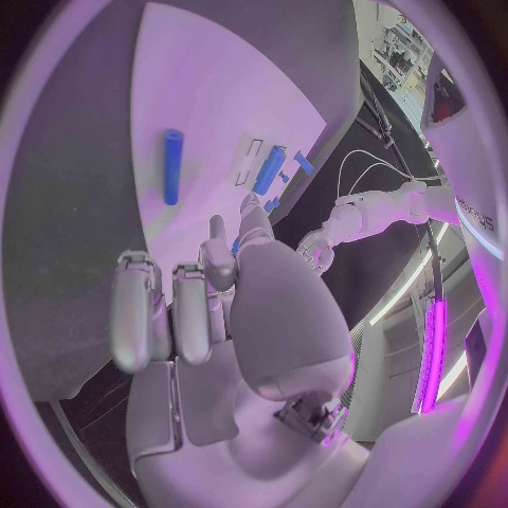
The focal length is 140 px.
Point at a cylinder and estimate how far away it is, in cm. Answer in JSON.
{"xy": [171, 164], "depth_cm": 8.3}
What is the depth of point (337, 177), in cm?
63.3
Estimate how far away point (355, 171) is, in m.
0.555
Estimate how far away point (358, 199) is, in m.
0.333
